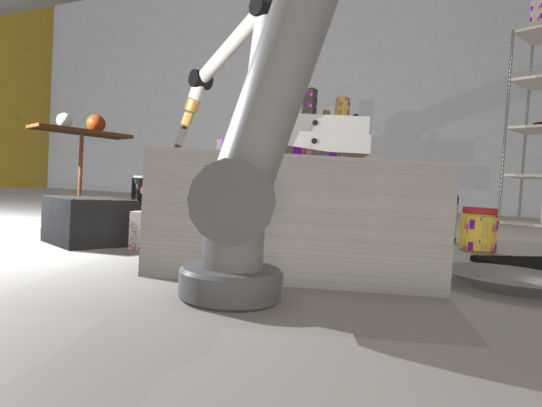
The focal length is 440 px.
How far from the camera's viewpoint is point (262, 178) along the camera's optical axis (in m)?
0.43

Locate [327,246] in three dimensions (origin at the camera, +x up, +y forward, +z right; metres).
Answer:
(-0.055, 0.554, 0.072)

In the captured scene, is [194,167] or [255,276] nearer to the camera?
[255,276]

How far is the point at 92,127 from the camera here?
1011 millimetres

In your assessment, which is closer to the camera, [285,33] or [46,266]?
[285,33]

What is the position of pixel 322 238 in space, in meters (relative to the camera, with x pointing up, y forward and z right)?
(-0.044, 0.554, 0.066)

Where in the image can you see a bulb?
(64, 119)

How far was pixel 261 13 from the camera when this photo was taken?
1.20 meters

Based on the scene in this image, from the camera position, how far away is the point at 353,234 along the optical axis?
1.810 ft

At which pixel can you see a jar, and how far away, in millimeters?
[478,230], 1014 millimeters

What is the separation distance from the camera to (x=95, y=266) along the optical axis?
0.61 m

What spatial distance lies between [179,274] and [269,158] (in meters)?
0.15

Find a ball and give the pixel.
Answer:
(95, 123)

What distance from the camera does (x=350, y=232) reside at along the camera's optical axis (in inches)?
21.73

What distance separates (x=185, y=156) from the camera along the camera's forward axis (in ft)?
1.83

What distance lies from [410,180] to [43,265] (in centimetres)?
50.4

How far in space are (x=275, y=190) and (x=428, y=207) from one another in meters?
0.19

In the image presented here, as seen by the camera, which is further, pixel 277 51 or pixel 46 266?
pixel 46 266

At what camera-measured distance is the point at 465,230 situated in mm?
1035

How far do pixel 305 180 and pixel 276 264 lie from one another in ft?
0.37

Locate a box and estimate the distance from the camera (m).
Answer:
[86,222], 0.743 m
